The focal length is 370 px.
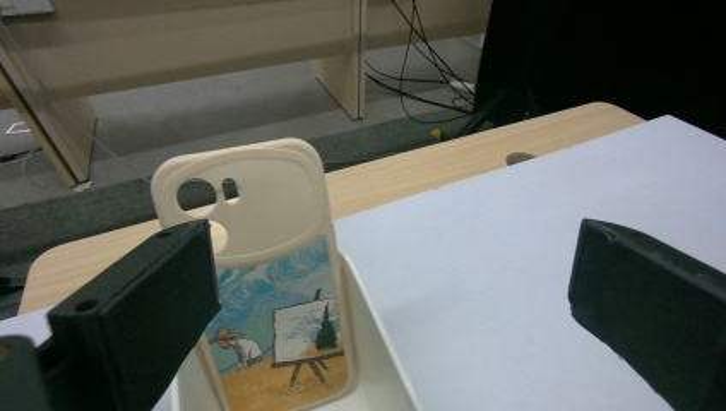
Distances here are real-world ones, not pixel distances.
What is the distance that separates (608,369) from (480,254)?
12.6cm

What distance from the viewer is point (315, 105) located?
76.31 inches

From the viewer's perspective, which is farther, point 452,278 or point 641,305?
point 452,278

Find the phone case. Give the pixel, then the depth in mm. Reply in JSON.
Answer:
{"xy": [257, 283], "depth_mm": 199}

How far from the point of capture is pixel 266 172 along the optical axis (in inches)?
7.19

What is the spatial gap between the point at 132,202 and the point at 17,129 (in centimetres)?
90.5

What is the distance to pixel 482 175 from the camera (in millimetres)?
429

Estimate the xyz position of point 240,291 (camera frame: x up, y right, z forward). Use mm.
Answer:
(-46, -65, 197)

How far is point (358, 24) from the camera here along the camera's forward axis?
5.003 feet

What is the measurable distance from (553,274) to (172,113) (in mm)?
1994

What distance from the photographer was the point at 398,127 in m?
1.759

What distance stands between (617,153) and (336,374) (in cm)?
44.6

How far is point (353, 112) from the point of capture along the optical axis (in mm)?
1810

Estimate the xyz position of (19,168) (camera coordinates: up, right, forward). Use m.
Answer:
(0.153, -1.398, 1.504)

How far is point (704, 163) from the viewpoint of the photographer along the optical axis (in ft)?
1.476

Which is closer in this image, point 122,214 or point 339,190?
point 339,190

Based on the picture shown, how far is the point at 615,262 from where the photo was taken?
0.080 metres

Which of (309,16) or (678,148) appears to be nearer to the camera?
(678,148)
